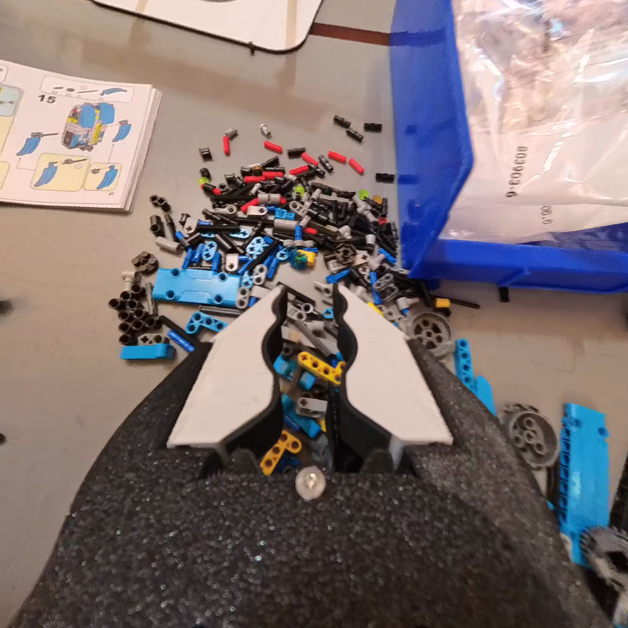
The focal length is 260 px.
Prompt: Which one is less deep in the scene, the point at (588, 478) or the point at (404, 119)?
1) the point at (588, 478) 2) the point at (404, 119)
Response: 1

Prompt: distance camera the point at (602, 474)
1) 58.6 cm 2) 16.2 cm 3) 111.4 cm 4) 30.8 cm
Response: 2

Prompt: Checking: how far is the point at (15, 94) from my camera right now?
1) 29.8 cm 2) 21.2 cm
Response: 2

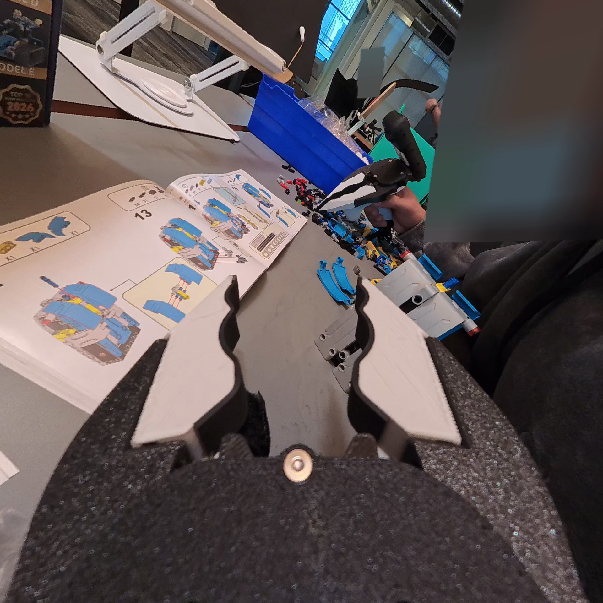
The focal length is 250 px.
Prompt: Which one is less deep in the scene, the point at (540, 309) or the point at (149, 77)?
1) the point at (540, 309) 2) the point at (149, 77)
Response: 1

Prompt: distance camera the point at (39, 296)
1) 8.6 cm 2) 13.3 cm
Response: 2

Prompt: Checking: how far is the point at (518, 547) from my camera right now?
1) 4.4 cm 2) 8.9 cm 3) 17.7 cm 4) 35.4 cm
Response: 1

